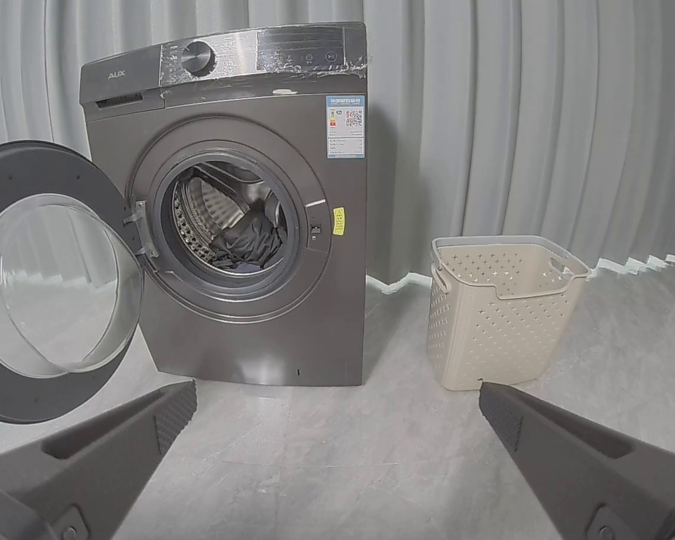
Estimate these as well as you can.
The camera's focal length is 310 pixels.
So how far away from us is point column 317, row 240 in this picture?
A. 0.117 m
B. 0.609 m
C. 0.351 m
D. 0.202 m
B. 0.609 m
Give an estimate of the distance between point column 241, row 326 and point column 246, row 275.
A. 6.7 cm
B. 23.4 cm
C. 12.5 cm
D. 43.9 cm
C. 12.5 cm
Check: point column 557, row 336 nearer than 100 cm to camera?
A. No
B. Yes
B. Yes
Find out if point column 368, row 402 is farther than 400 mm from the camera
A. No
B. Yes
B. Yes
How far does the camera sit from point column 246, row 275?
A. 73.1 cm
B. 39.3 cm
A. 73.1 cm
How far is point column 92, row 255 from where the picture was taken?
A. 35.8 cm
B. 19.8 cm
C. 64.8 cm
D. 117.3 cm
D. 117.3 cm
